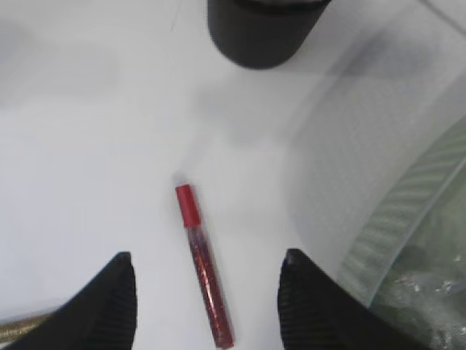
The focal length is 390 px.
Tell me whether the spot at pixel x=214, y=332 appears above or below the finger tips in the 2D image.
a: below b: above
a
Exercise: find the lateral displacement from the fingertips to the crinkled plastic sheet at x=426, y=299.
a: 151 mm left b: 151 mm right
b
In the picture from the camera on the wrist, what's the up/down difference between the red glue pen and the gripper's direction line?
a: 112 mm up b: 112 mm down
b
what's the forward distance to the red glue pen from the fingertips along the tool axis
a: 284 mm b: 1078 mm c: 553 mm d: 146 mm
d
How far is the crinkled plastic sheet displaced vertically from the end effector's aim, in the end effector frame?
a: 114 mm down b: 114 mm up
a
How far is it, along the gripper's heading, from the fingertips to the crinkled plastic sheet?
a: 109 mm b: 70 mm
a
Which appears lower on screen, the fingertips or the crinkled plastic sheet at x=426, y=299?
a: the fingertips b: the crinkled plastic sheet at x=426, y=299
b
